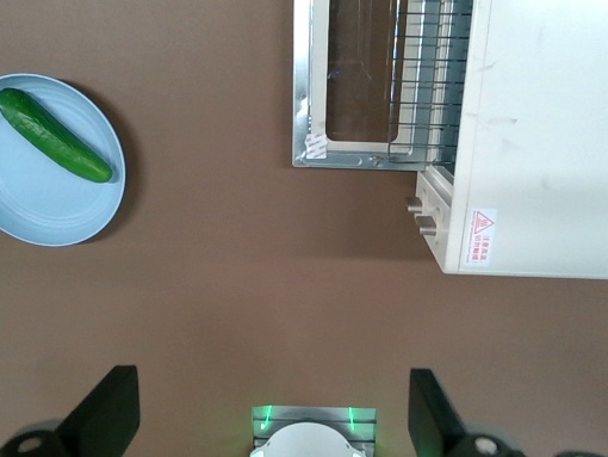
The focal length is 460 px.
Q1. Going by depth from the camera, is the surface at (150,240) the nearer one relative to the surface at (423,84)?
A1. no

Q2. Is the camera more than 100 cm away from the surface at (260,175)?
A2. no

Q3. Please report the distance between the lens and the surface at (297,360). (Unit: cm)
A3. 70 cm

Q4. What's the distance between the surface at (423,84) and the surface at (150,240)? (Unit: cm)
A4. 42 cm

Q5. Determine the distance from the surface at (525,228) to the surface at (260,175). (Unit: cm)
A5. 34 cm

